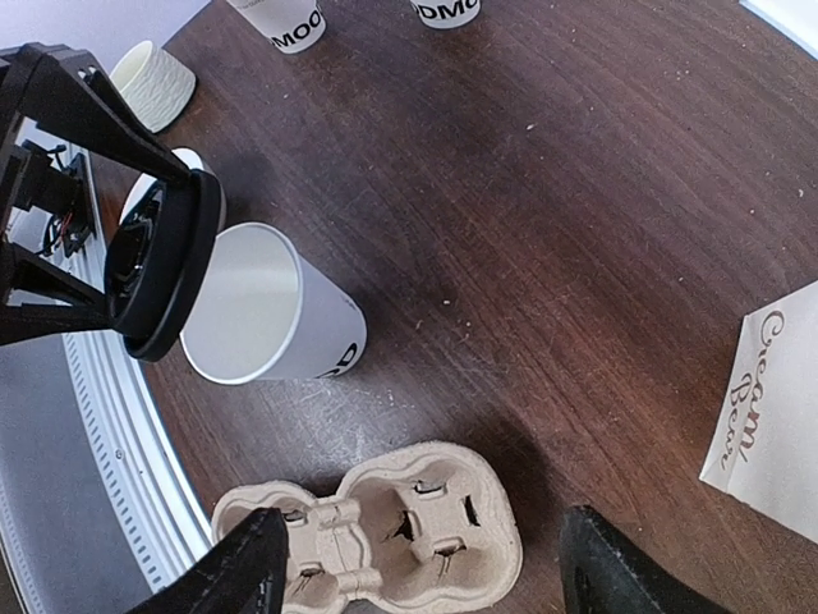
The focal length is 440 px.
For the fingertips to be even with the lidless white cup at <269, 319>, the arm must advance 5.6 inches.
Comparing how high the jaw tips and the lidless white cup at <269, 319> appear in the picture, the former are lower.
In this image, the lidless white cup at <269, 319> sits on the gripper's left.
